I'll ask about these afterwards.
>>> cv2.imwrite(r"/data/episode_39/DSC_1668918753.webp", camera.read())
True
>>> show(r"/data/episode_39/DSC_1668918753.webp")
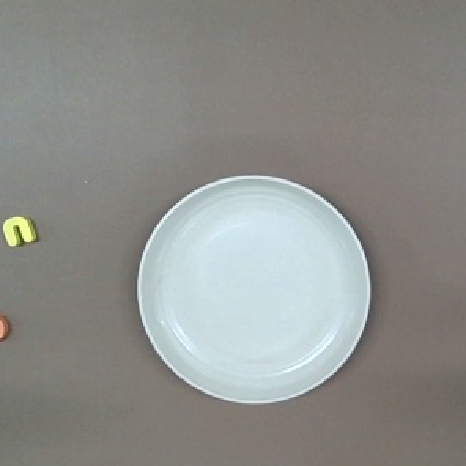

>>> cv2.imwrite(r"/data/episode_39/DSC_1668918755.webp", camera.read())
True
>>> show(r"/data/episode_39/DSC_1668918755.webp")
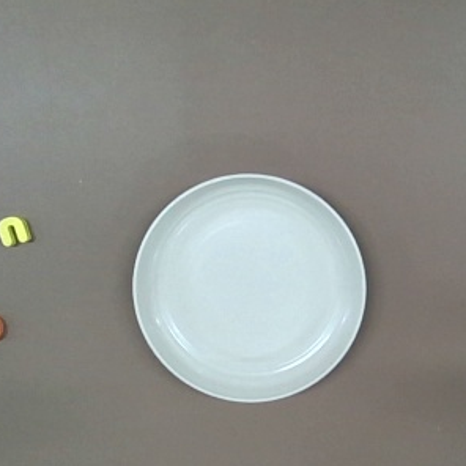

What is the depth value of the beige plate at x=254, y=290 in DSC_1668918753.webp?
roughly 54.2 cm
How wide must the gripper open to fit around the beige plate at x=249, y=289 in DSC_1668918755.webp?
roughly 20.0 cm
